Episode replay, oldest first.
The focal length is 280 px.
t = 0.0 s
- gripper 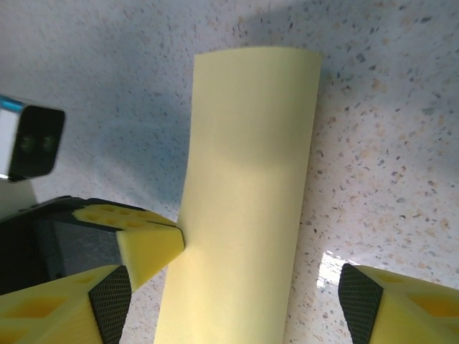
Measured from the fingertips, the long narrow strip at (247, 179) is 6 cm away.
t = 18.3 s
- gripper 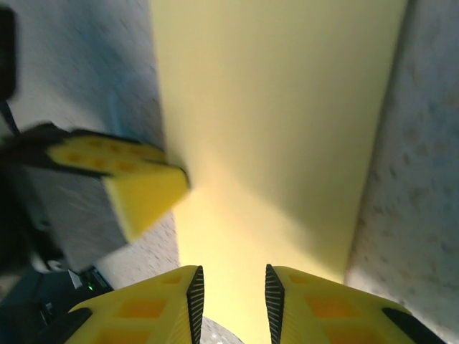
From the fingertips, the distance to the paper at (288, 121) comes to 6 cm.
